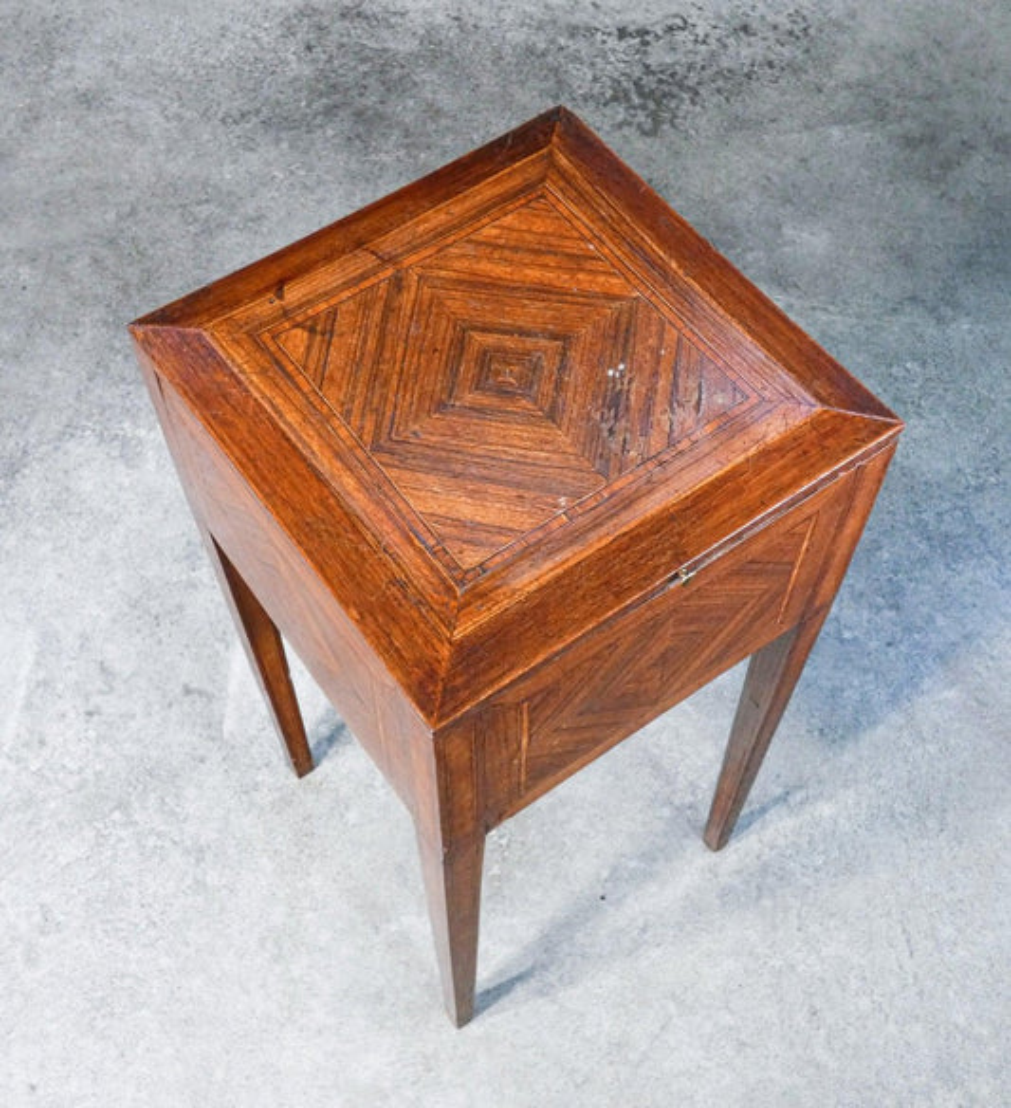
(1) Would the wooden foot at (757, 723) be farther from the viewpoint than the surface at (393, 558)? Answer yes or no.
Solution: Yes.
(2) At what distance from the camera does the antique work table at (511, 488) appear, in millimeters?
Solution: 1616
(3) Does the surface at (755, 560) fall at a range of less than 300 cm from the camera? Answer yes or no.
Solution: Yes.
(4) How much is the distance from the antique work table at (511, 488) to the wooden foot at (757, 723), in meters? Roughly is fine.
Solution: 0.47
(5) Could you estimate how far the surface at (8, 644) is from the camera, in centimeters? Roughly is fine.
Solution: 235
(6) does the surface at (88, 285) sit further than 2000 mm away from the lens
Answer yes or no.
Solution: Yes.
